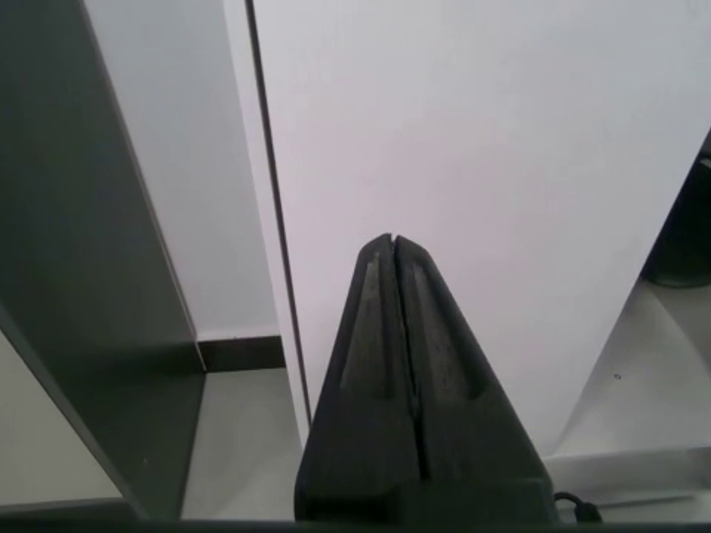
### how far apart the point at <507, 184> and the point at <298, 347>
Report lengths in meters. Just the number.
0.177

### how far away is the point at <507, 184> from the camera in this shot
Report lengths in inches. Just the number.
10.7

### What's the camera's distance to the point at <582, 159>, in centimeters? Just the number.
26.7

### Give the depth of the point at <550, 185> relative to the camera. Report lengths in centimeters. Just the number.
27.6

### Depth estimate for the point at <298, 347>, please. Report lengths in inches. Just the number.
13.6

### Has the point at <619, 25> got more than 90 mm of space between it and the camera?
Yes.

